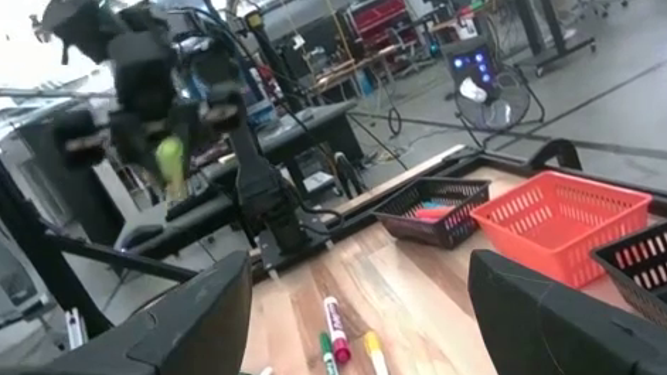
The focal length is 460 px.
the spot at [494, 98] z-depth	134.4 inches.
the spot at [387, 354] z-depth	18.5 inches.
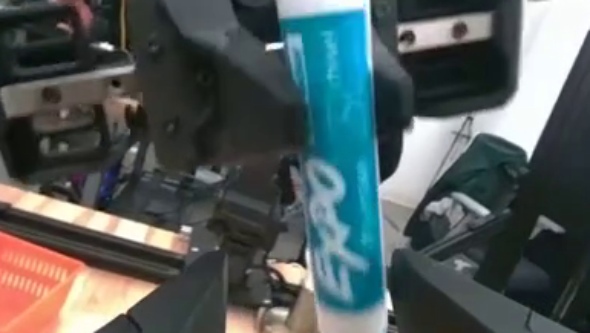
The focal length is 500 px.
the spot at [419, 52] z-depth	7.7 inches.
the spot at [222, 326] z-depth	3.7 inches.
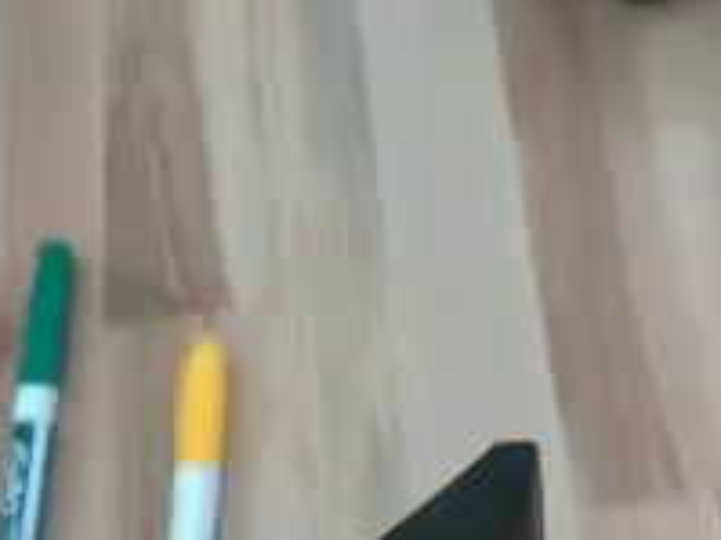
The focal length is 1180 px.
the spot at [52, 393] z-depth	14.3 inches.
the spot at [603, 472] z-depth	12.3 inches.
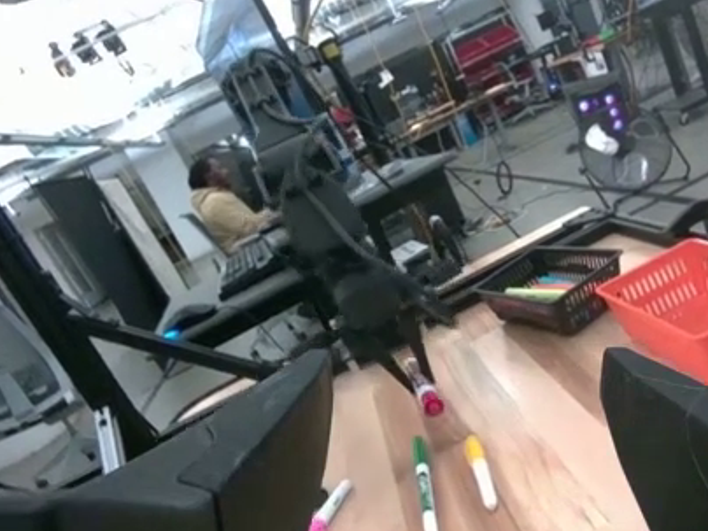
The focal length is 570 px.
the spot at [344, 23] z-depth	157.1 inches.
the spot at [367, 7] z-depth	156.4 inches.
